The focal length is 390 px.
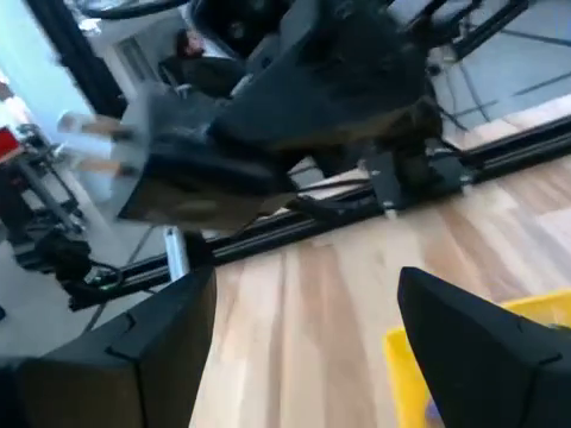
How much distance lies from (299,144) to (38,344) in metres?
2.75

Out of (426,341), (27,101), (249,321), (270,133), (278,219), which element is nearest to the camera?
(426,341)

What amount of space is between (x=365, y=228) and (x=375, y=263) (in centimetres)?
8.2

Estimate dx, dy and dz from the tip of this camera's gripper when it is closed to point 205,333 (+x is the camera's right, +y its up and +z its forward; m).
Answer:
(-0.026, -0.010, -0.016)

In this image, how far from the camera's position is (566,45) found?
3.18 m

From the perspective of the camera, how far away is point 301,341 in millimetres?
431

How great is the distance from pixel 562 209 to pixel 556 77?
297.9 centimetres

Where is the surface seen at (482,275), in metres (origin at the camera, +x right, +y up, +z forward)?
(0.208, -0.065, 0.415)

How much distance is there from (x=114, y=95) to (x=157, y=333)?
52.4 centimetres

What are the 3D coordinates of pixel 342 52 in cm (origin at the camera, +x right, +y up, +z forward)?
(2.1, 6.0, 14.5)

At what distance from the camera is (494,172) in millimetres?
546

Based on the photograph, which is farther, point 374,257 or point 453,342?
point 374,257

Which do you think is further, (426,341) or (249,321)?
(249,321)

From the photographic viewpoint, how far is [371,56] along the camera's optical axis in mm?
143

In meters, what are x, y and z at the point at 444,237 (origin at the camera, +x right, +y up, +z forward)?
(0.197, -0.029, 0.488)

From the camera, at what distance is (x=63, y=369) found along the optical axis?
0.133 ft

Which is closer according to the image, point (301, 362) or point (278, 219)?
point (301, 362)

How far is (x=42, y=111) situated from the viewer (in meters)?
3.54

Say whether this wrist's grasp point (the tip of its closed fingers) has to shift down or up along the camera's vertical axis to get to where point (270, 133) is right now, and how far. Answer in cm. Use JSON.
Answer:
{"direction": "up", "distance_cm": 4.3}

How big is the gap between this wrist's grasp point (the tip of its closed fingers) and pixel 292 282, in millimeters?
427

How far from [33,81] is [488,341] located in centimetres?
429.1

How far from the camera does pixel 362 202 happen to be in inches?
23.11

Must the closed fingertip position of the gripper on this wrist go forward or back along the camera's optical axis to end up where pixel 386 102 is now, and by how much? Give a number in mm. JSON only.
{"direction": "forward", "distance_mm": 34}

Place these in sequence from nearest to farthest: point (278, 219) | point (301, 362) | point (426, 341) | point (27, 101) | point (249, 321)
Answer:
point (426, 341) → point (301, 362) → point (249, 321) → point (278, 219) → point (27, 101)

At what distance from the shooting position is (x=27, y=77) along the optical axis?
3419 mm

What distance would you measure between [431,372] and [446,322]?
0.01 meters

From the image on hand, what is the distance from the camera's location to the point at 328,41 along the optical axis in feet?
0.47
